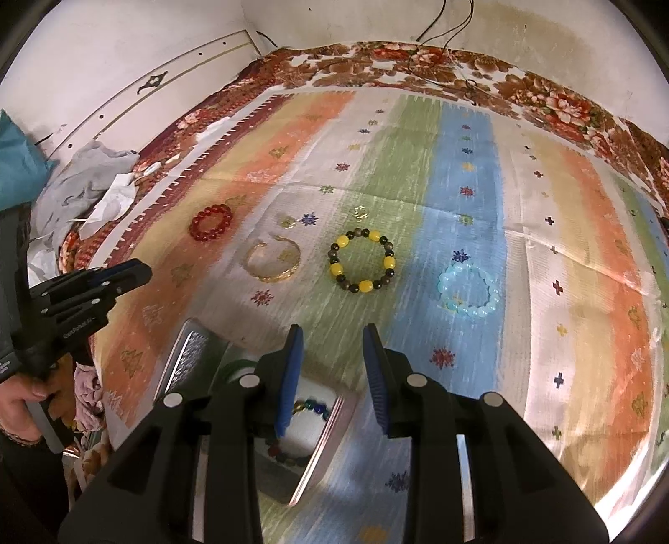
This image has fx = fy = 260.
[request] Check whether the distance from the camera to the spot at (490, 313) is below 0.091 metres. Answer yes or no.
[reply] no
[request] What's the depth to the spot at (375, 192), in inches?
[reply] 13.3 inches
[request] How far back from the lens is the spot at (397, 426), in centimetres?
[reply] 6.5 centimetres
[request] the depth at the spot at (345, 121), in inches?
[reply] 18.5 inches
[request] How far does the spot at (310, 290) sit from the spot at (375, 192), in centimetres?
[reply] 16.8 centimetres
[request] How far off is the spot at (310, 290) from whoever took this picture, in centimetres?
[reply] 27.0 centimetres
